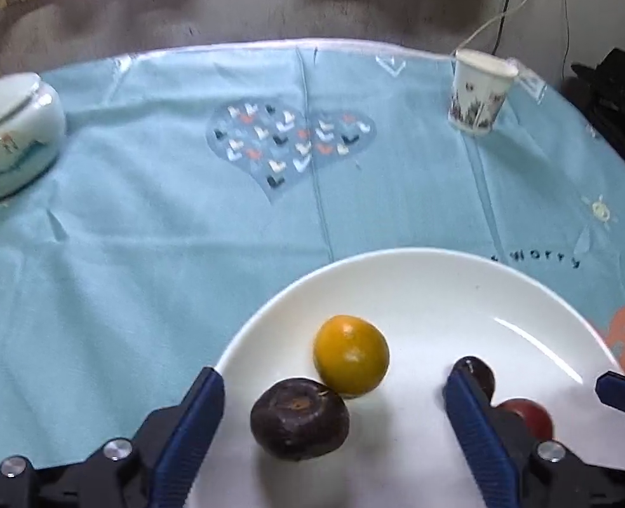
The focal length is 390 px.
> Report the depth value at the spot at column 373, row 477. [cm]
17.2 centimetres
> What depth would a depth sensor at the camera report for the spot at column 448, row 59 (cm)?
51.9 centimetres
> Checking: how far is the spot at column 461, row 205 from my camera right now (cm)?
31.8 centimetres
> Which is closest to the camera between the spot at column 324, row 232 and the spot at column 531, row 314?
the spot at column 531, row 314
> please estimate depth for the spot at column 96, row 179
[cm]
30.8 centimetres
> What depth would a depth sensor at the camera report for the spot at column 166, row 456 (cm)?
7.7 centimetres
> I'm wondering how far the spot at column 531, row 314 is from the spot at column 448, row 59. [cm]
45.4 centimetres
